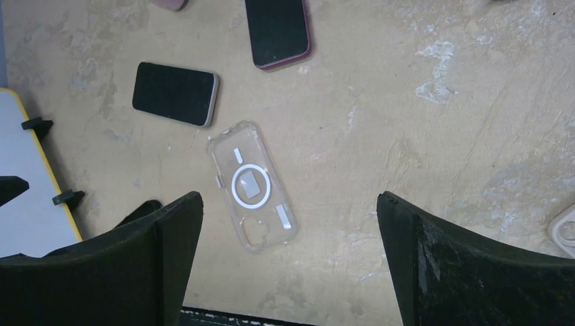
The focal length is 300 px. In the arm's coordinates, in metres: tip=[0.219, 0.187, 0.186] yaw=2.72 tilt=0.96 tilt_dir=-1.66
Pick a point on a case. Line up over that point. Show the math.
Case: pixel (246, 176)
Going straight down, the gripper lands at: (362, 181)
Offset right in the image ≈ -0.140 m
Offset up in the image ≈ 0.003 m
Image right, in the arm's axes = (cos(yaw), sin(yaw)) = (cos(2.72), sin(2.72)) = (-0.912, 0.409)
Image up, in the arm's axes = (-sin(yaw), cos(yaw)) = (-0.409, -0.912)
Move = offset right × image right + offset up × image up = -0.140 × (-0.912, 0.409) + 0.003 × (-0.409, -0.912) = (0.126, -0.060) m
New position = tip + move = (0.219, 0.187) + (0.126, -0.060) = (0.345, 0.127) m
Distance to move = √(0.126² + (-0.060)²) = 0.140 m
Lined up before the move (within 0.02 m)? 0.140 ≥ 0.02, so no
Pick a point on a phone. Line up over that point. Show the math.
Phone: pixel (174, 91)
Going straight down, the gripper lands at: (362, 181)
Offset right in the image ≈ -0.246 m
Offset up in the image ≈ 0.116 m
Image right, in the arm's axes = (cos(yaw), sin(yaw)) = (cos(2.72), sin(2.72)) = (-0.912, 0.409)
Image up, in the arm's axes = (-sin(yaw), cos(yaw)) = (-0.409, -0.912)
Move = offset right × image right + offset up × image up = -0.246 × (-0.912, 0.409) + 0.116 × (-0.409, -0.912) = (0.177, -0.206) m
New position = tip + move = (0.219, 0.187) + (0.177, -0.206) = (0.396, -0.019) m
Distance to move = √(0.177² + (-0.206)²) = 0.272 m
Lined up before the move (within 0.02 m)? 0.272 ≥ 0.02, so no
